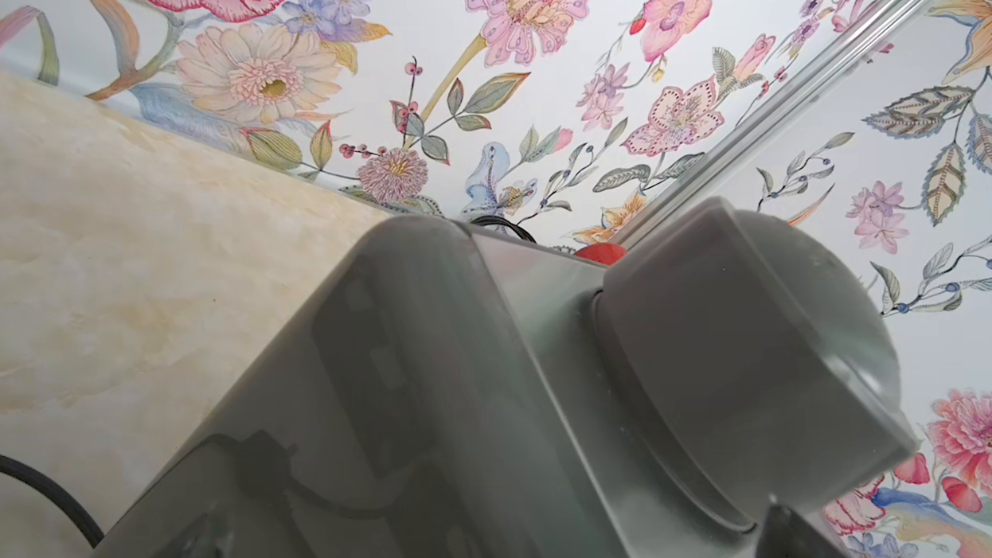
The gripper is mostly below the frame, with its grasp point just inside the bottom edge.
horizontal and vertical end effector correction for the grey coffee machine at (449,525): 0.8 centimetres to the left, 1.0 centimetres up
